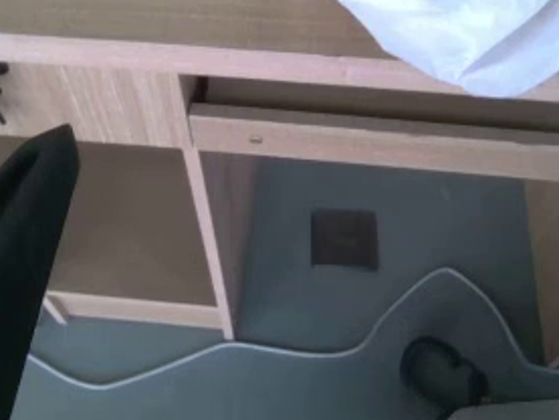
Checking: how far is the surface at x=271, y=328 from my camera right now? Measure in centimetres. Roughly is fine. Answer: 111 centimetres.
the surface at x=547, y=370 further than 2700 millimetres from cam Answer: No.
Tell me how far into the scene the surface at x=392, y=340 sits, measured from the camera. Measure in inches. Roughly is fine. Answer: 43 inches.
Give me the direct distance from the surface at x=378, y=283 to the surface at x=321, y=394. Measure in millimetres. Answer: 212 millimetres.
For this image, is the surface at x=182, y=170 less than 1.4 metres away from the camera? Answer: Yes.
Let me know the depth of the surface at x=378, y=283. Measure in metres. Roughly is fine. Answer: 1.15 metres.
